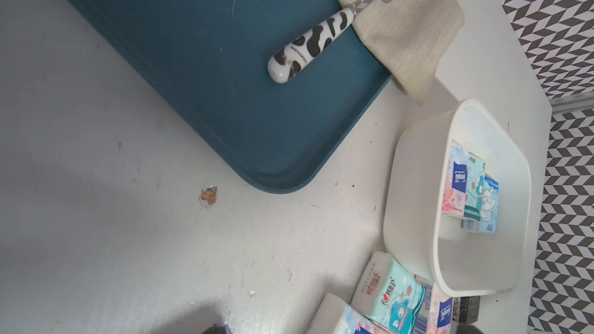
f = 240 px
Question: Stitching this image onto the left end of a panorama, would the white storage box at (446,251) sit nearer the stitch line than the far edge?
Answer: yes

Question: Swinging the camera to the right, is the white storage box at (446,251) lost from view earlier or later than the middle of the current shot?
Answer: later

